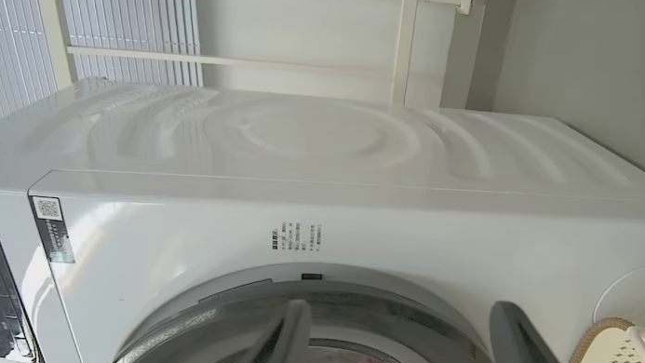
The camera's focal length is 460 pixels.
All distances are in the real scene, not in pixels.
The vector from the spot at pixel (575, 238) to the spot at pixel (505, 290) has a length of 3.6 in.
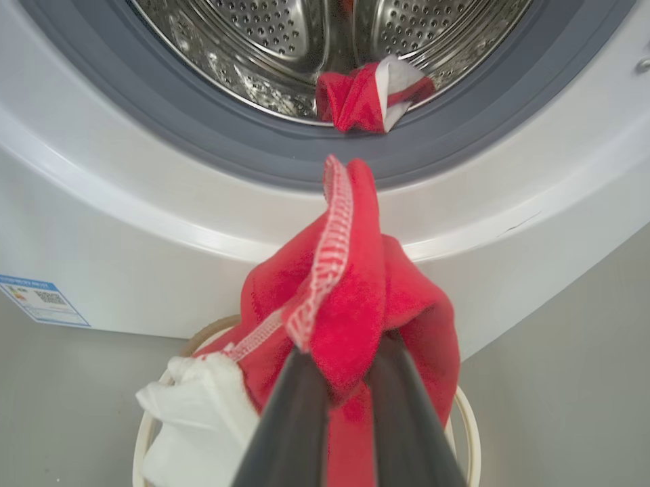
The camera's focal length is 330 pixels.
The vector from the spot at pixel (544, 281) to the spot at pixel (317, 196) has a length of 9.9 in.
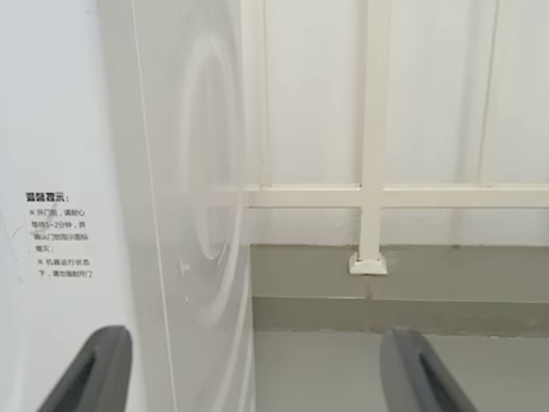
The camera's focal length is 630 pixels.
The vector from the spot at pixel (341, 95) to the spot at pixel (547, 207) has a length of 18.7 in.
